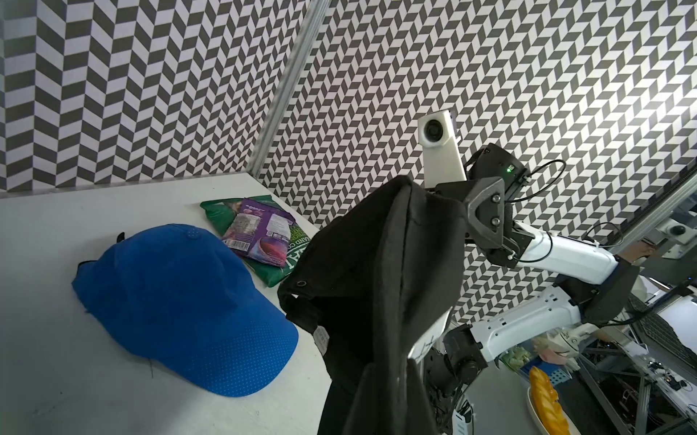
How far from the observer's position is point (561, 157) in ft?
2.069

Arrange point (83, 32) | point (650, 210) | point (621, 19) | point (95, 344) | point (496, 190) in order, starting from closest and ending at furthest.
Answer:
point (496, 190), point (95, 344), point (83, 32), point (621, 19), point (650, 210)

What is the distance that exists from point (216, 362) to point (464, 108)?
2.423 feet

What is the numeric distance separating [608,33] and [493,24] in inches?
9.48

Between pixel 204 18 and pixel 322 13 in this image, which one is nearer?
pixel 204 18

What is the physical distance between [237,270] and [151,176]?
0.352m

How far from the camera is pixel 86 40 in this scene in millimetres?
339

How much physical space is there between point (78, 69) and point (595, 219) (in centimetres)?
108.8

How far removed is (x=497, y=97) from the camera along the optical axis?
625 millimetres

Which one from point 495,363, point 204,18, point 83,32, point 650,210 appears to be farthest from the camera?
point 495,363

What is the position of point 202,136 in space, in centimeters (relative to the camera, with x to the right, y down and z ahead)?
(-39.4, -21.3, 58.6)

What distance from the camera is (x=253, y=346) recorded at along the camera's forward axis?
37.1 centimetres

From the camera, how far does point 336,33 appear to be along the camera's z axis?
67.0cm

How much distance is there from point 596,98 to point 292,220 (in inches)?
31.06

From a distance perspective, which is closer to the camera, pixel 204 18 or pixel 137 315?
pixel 137 315

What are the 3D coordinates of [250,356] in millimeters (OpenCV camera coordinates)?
(-173, 177, 364)

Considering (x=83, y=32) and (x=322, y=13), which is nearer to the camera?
(x=83, y=32)

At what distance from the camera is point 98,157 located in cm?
43.2

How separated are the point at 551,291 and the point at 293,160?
2.480 ft

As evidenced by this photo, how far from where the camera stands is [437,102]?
659 mm

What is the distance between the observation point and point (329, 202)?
2.682 feet

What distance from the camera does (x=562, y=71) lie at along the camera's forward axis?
0.579 metres

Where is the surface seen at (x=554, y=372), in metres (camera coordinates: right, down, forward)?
(0.601, 0.425, 0.780)
